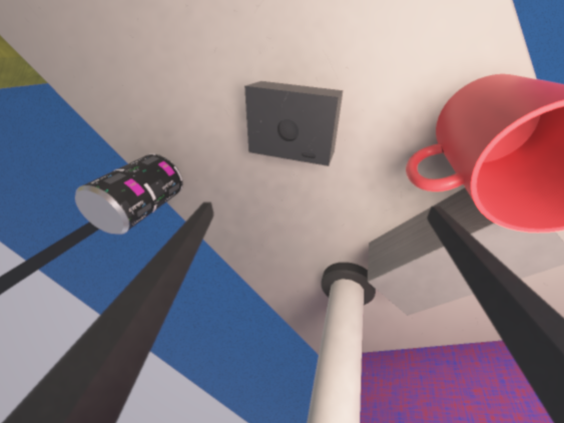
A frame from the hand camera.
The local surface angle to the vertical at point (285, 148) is 90 degrees.
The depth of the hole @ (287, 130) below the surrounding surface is 0.3 inches.
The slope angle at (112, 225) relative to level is 0 degrees.
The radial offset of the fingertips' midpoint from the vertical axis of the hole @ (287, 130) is 2.5 inches.
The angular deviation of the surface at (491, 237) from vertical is 90 degrees.
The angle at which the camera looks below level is 49 degrees.
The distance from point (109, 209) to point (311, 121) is 10.4 inches.
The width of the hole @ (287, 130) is 0.9 inches.
